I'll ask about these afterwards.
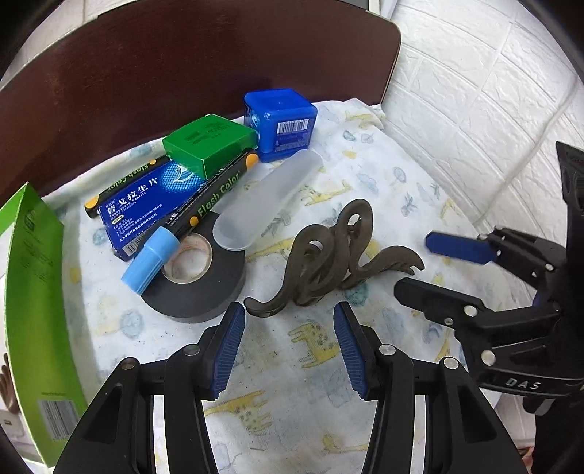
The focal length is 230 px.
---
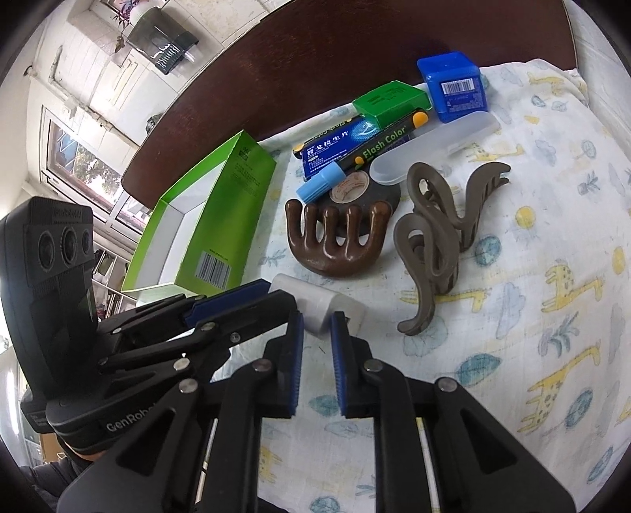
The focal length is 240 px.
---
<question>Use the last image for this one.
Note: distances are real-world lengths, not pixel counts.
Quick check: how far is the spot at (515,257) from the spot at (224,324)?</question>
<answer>0.164 m</answer>
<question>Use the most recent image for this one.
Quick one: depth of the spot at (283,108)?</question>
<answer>0.256 m</answer>
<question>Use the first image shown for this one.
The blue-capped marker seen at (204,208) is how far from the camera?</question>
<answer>0.133 m</answer>
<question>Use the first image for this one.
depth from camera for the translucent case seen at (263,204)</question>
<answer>0.150 m</answer>
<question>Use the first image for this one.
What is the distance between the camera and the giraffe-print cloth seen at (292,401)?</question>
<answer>0.110 m</answer>
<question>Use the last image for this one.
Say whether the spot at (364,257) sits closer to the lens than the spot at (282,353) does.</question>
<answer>nope</answer>
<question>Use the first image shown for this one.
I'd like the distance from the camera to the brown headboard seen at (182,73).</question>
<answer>0.130 m</answer>
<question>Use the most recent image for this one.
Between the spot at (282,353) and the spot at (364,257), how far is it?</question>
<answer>0.087 m</answer>
